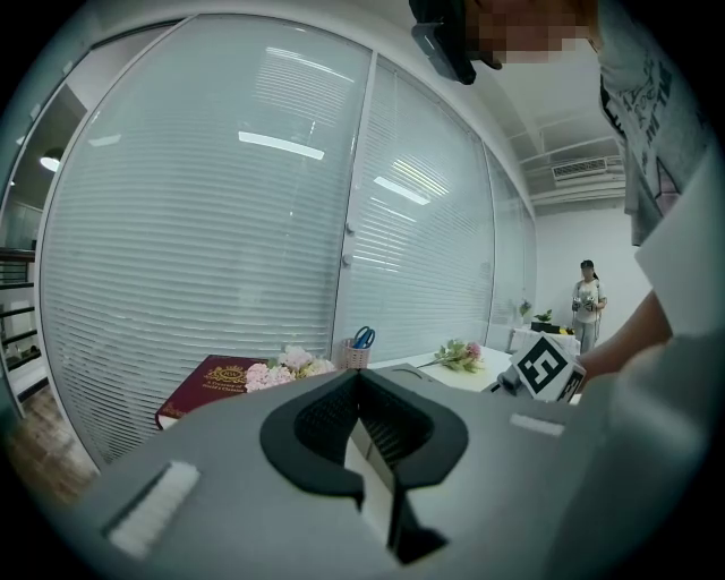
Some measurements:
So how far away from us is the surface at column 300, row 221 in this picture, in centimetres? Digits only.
43.7

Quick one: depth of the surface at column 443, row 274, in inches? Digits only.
29.2

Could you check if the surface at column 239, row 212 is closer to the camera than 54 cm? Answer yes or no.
yes

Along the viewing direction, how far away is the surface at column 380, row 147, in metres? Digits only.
0.538

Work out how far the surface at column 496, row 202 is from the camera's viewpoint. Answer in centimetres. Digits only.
107.2

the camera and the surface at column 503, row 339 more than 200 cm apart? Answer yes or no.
no

